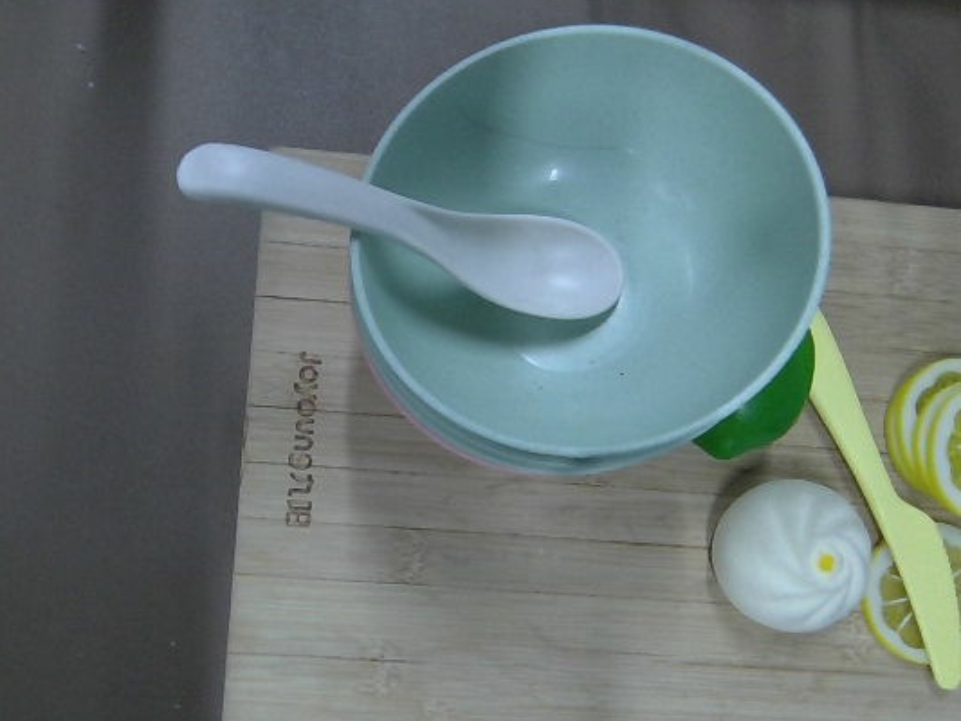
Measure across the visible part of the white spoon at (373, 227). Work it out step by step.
True size ≈ 15.0 cm
Endpoints: (178, 182), (622, 285)
Size in the image = √((622 − 178)² + (285 − 182)²) = 456 px
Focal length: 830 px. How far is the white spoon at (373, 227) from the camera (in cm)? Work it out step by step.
Distance from the camera = focal length × true size ÷ size in the image = 830 × 15.0 ÷ 456 = 27.3 cm
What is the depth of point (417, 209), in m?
0.259
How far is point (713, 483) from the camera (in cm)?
35.0
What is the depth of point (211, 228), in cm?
35.4
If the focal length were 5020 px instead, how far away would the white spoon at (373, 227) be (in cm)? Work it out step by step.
Distance from the camera = focal length × true size ÷ size in the image = 5020 × 15.0 ÷ 456 = 165.1 cm
